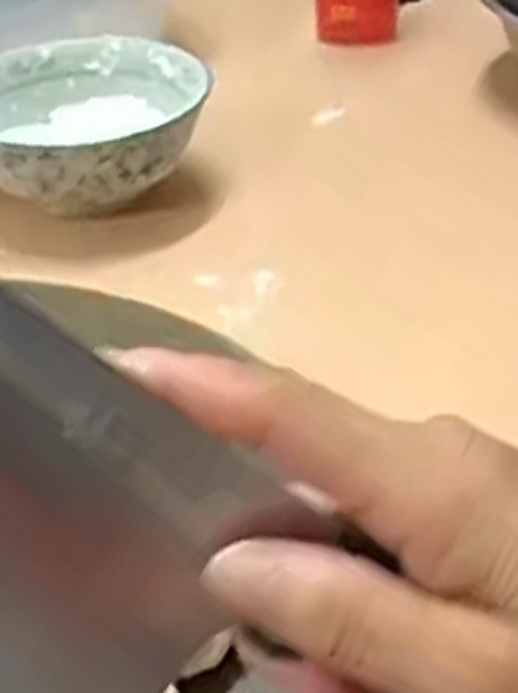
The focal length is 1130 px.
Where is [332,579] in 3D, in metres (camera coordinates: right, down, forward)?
(0.014, 0.044, 0.218)

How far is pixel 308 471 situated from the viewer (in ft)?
0.71

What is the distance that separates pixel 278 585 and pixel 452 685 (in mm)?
37

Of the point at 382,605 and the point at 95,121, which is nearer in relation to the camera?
the point at 382,605

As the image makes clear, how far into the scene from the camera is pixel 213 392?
0.22 meters

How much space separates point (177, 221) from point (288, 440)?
432 mm

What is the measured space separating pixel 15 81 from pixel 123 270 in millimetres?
144

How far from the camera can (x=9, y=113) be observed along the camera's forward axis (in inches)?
26.58

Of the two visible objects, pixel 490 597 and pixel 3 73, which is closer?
pixel 490 597

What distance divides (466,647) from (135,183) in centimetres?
43.2

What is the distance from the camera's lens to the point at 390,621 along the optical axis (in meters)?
0.21

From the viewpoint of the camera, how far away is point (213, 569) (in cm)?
22.2

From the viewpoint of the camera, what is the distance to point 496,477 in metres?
0.21

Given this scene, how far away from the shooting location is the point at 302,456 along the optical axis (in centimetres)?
21.7

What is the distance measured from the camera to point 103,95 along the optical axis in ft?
2.24

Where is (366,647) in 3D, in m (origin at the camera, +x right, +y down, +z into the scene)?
(0.020, 0.056, 0.214)

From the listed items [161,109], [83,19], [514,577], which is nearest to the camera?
[514,577]

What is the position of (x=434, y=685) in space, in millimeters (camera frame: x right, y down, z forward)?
(32, 62, 210)

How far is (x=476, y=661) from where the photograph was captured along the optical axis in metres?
0.21

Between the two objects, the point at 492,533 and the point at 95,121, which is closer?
the point at 492,533

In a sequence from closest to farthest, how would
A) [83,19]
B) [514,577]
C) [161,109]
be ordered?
[514,577], [161,109], [83,19]

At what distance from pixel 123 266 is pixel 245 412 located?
42.9cm
